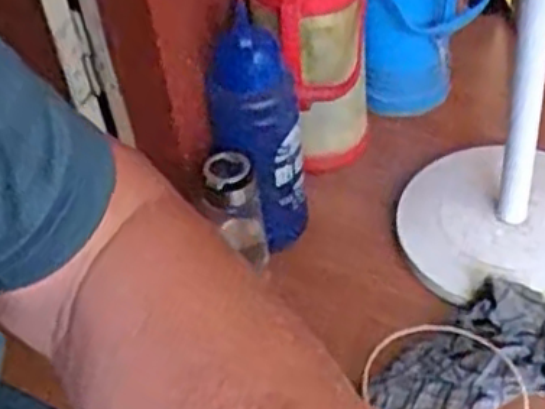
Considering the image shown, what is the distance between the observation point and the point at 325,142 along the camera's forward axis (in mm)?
1213

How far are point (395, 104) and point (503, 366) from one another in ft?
1.51

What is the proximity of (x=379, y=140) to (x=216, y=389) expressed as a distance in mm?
1027

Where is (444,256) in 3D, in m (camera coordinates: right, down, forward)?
(0.216, 0.065, 1.049)

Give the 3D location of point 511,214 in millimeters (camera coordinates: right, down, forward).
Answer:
(299, 12, 1043)

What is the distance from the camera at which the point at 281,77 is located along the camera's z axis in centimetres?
97.6

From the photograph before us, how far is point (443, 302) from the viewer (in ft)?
3.37

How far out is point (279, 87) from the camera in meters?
0.98

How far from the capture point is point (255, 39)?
93.6cm

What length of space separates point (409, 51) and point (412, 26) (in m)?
0.04

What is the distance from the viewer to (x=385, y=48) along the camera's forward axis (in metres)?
1.17

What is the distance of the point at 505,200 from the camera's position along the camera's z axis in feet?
3.44

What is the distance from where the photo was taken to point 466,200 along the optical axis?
3.569ft

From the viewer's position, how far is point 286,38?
1.05 m

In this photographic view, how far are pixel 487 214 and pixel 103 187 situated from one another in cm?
80.3

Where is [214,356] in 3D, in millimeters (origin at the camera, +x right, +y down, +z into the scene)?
(-19, 52, 293)
